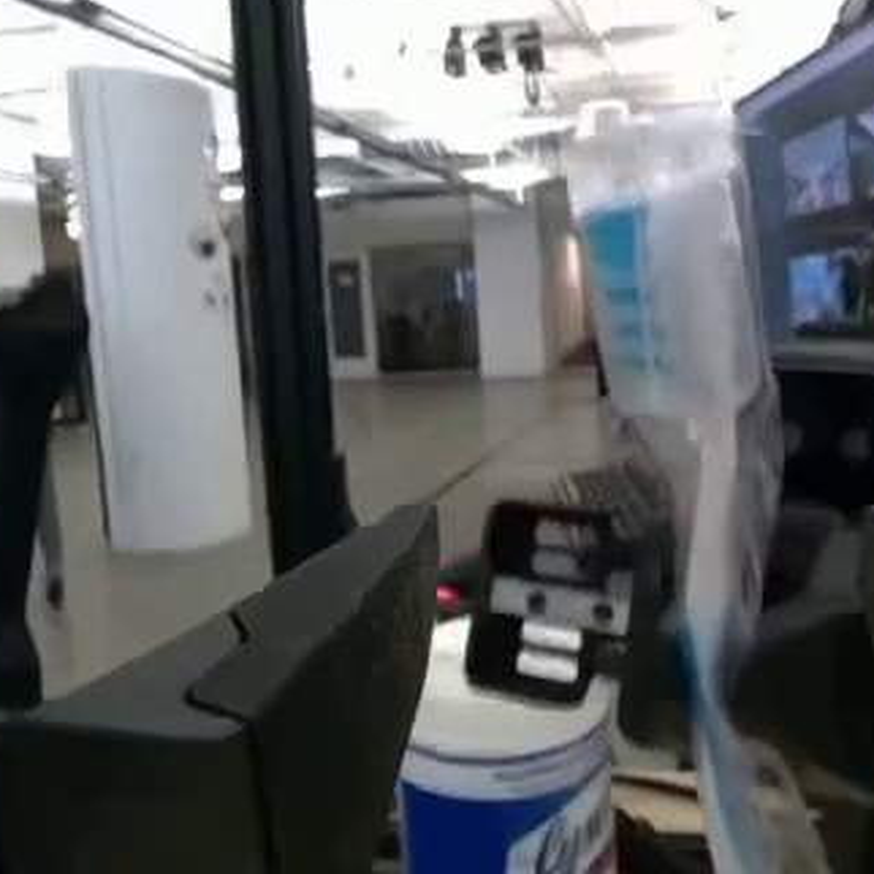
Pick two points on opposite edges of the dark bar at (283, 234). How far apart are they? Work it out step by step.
True size ≈ 4.2 cm
Opposite edges: (245, 238), (318, 231)
Apparent size = √((318 − 245)² + (238 − 231)²) = 73 px
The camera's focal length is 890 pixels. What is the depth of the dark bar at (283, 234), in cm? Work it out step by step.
Depth = focal length × true size / apparent size = 890 × 4.2 / 73 = 51.2 cm
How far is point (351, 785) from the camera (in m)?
0.077
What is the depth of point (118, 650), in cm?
314.3
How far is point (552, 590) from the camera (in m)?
0.257
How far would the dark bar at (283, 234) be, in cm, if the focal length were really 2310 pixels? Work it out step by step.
Depth = focal length × true size / apparent size = 2310 × 4.2 / 73 = 132.9 cm
